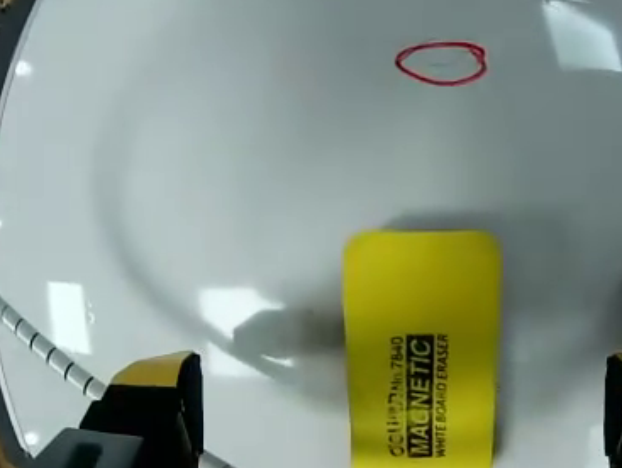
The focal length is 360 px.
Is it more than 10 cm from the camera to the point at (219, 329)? yes
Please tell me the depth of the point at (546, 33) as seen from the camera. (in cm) About 11.9 cm from the camera.
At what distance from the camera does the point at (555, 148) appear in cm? About 11.7 cm from the camera.
